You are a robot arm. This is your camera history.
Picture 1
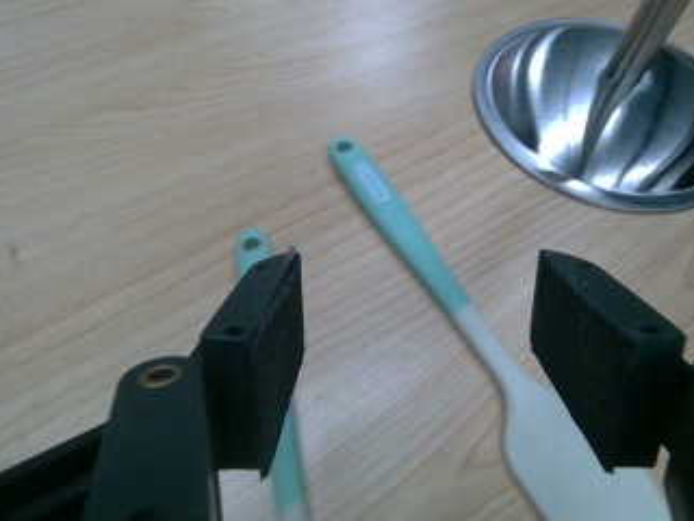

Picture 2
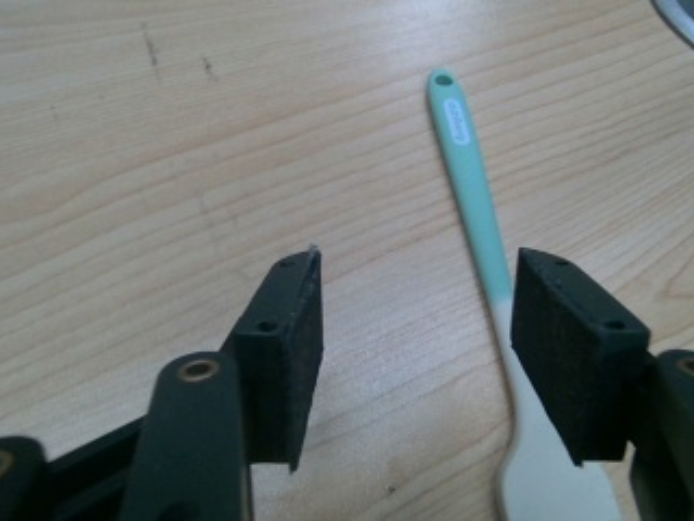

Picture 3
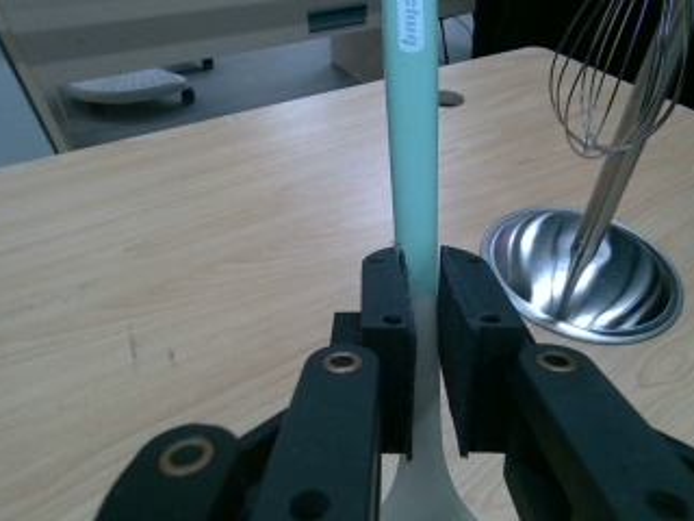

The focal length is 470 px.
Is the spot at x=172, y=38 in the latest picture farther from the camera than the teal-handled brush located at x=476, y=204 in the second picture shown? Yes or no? yes
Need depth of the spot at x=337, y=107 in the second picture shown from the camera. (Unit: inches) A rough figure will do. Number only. 8
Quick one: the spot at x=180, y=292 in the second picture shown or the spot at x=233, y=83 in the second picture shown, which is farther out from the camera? spot at x=233, y=83 in the second picture shown
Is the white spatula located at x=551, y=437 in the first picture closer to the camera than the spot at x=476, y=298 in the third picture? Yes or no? no
